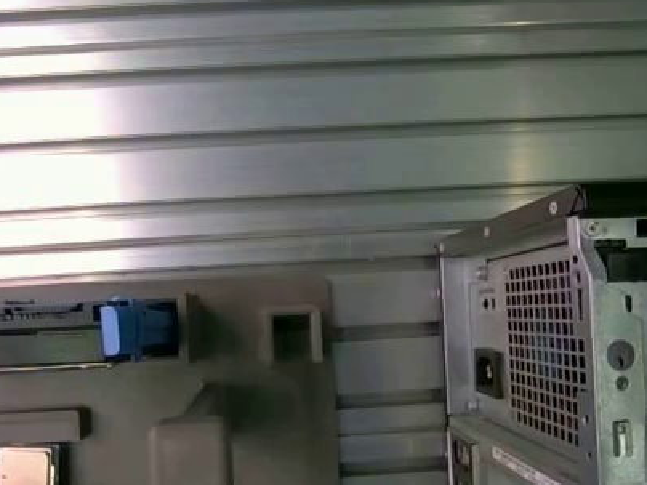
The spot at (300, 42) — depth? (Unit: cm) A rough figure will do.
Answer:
~39 centimetres.
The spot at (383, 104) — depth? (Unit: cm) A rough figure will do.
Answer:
~39 centimetres.
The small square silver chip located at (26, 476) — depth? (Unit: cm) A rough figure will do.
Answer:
~33 centimetres.
